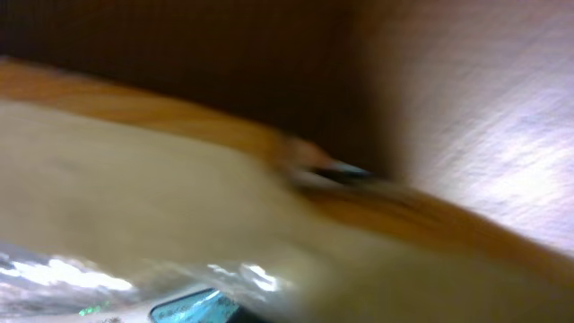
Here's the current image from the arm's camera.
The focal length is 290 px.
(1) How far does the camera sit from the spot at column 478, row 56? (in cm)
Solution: 5.0 centimetres.
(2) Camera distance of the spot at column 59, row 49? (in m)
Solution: 0.070 metres.
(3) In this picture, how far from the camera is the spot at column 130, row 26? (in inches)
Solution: 2.5 inches.
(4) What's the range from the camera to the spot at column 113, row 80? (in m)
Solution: 0.072 metres.
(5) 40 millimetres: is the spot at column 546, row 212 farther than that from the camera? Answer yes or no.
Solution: Yes.
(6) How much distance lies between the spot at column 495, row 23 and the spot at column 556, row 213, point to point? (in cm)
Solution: 4.9 centimetres.
